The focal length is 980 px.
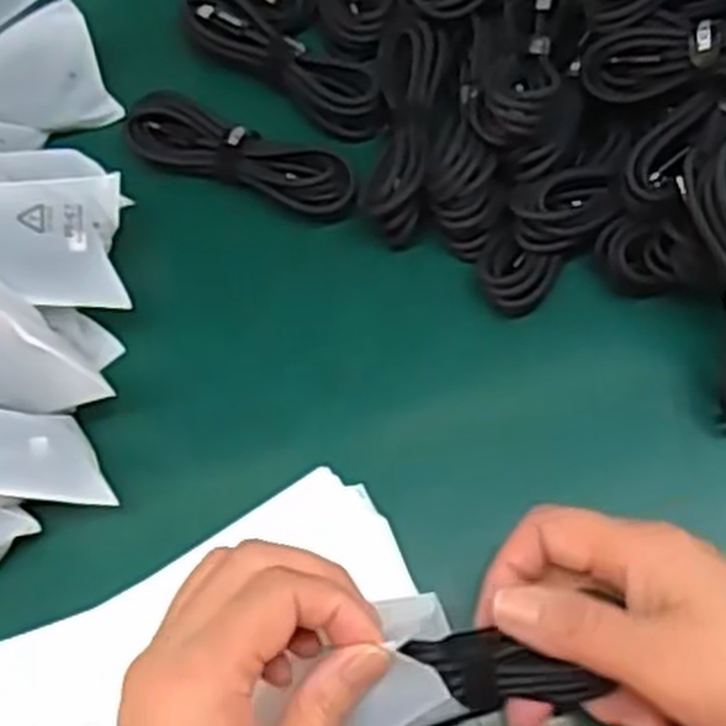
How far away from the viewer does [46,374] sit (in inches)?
15.40

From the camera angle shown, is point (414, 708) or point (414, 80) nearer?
point (414, 708)

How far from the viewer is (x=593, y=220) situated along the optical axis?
414mm

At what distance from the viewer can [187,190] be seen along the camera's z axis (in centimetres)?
46.4

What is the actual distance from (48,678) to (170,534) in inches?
2.80

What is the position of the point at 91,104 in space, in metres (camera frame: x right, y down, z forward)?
(-0.129, -0.123, 0.483)

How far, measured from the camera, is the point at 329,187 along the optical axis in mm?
447

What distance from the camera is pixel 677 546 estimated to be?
1.003ft

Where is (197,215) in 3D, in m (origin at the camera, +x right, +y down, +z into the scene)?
(-0.076, -0.068, 0.462)

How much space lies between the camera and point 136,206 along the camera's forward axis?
1.529 ft

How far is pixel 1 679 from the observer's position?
0.379 meters

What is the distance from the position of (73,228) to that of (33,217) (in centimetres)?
1.6

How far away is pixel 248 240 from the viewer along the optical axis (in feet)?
1.491

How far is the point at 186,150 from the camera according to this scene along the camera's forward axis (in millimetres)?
464

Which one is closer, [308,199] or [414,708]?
[414,708]

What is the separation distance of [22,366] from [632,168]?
10.11 inches

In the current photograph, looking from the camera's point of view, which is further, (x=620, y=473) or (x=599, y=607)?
(x=620, y=473)

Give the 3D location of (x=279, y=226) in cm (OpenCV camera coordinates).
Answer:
(-3.8, -6.2, 45.4)

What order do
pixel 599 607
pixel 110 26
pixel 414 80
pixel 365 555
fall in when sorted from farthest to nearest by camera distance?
pixel 110 26 > pixel 414 80 > pixel 365 555 > pixel 599 607

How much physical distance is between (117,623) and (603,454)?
21.2 centimetres

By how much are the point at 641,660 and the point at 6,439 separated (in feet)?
0.835

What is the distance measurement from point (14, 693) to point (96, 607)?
0.141 ft

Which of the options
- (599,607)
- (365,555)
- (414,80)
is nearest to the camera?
(599,607)
